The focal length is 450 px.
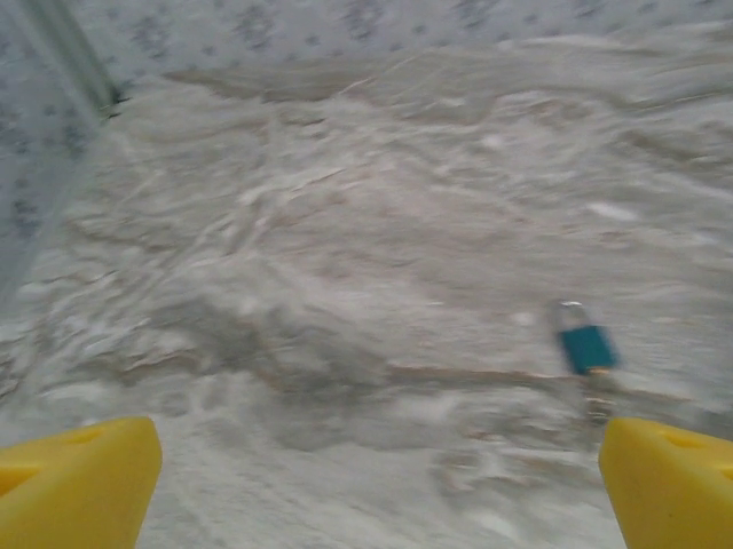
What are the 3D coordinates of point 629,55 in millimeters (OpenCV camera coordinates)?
(257, -212, 430)

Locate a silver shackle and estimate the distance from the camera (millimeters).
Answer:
(570,304), 274 millimeters

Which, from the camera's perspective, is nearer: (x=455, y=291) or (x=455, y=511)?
(x=455, y=511)

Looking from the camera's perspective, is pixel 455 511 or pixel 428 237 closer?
pixel 455 511

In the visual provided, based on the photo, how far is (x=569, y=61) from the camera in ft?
1.421

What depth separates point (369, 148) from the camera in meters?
0.381

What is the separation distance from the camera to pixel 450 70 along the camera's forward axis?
0.441 metres

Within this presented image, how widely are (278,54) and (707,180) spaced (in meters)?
0.417

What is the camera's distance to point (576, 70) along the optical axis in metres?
0.423

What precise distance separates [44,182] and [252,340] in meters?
0.273

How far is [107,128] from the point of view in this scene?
0.436 meters

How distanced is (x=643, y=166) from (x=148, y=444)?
0.377 meters

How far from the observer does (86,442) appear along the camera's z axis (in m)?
0.080

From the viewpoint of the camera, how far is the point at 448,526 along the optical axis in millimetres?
210

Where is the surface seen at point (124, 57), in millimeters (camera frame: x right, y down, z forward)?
(-267, -242, 496)

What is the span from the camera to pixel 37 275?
1.076 feet

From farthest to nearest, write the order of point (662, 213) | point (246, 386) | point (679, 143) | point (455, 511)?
1. point (679, 143)
2. point (662, 213)
3. point (246, 386)
4. point (455, 511)

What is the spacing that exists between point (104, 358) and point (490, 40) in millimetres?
460
